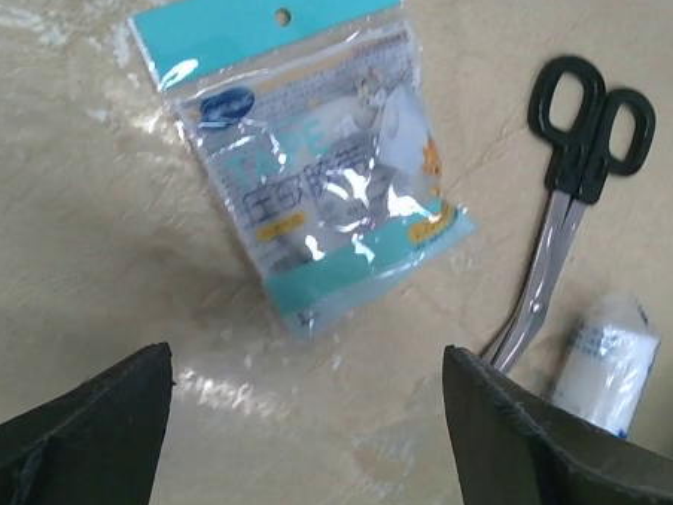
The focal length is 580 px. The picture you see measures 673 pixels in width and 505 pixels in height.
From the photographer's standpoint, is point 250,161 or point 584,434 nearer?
point 584,434

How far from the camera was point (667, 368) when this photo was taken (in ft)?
0.882

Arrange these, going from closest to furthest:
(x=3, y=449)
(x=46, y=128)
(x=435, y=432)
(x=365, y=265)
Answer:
(x=3, y=449) → (x=46, y=128) → (x=365, y=265) → (x=435, y=432)

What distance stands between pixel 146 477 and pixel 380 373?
0.309 ft

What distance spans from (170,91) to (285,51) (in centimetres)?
3.4

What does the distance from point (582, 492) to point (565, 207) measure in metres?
0.168

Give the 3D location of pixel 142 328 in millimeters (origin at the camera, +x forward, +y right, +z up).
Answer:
(164, -55, -22)

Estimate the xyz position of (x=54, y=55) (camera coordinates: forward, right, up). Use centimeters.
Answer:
(14.4, -7.0, 4.9)

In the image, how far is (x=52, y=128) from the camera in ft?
0.480

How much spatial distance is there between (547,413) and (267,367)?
103 millimetres

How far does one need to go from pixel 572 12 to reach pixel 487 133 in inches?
2.19

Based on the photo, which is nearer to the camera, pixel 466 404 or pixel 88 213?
pixel 466 404

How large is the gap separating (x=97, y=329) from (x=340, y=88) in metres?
0.096

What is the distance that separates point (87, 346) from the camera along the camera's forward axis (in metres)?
0.159

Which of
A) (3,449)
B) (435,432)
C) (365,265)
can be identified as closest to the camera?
(3,449)

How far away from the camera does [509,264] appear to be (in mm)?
217

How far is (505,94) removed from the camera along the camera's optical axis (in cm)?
20.2

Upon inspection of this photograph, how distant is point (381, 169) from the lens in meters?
0.168

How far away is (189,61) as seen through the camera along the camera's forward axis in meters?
0.156

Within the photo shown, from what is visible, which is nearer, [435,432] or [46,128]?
[46,128]

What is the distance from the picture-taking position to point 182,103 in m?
0.157

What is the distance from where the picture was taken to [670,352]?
0.267m

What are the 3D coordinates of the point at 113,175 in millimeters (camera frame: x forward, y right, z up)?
(154, -59, 21)
